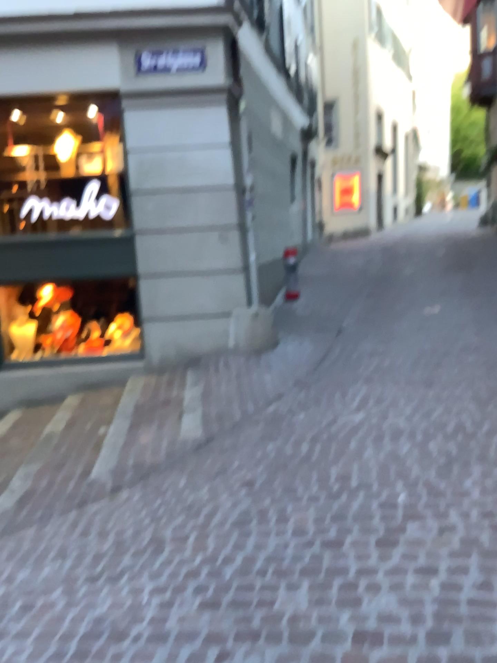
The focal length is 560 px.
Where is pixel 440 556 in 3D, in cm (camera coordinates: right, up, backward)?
(79, -95, -228)

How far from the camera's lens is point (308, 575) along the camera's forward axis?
7.54 ft

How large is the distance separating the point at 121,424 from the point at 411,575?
3093mm

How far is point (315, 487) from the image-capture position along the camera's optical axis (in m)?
3.12

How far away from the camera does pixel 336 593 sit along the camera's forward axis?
2.15 m

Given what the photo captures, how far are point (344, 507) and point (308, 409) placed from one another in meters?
1.64

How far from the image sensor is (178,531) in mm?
2895

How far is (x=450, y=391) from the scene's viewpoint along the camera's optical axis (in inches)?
169

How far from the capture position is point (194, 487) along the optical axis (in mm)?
3436

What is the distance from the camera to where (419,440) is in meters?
3.52

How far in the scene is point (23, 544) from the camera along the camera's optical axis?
10.2 feet

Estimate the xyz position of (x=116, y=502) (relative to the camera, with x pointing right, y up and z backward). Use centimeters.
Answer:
(-81, -110, -343)

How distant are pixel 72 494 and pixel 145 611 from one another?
1611mm

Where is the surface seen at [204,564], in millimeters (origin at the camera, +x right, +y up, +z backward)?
(-194, -1088, -2525)

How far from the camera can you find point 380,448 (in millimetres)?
3510

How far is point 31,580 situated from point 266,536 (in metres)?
1.15
